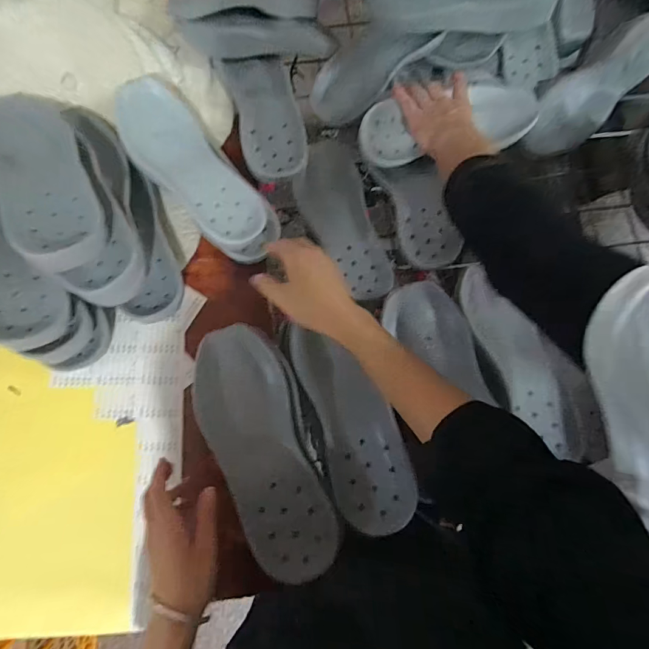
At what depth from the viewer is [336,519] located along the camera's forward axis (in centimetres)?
42.0

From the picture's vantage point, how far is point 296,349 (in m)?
0.525

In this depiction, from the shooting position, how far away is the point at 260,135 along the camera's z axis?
0.584 m

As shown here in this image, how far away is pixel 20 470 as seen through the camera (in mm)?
480

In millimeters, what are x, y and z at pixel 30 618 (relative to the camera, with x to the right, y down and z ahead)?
(-398, 397, 454)

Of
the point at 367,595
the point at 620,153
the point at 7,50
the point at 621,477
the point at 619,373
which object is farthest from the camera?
the point at 620,153

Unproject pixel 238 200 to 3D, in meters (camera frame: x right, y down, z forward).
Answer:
(-0.123, -0.171, 0.529)

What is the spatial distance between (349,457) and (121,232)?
1.282ft

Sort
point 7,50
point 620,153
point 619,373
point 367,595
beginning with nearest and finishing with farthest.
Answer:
point 619,373 < point 367,595 < point 7,50 < point 620,153

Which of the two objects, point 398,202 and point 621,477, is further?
point 398,202

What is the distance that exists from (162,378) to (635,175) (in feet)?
2.646

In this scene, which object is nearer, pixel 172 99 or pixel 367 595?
pixel 367 595

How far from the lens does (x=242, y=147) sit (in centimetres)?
57.5

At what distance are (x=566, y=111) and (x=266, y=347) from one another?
61.7 centimetres

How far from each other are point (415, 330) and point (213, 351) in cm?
27.1

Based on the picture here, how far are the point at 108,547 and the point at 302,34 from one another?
0.839 metres

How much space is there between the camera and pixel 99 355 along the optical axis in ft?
1.617

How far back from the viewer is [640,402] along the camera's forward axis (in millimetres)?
277

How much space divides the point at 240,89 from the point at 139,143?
19.4 cm

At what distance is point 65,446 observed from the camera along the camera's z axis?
19.99 inches

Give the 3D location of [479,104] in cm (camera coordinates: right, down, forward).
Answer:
(23.3, -33.9, 64.1)

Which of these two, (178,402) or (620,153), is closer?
(178,402)

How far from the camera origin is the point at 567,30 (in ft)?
2.358
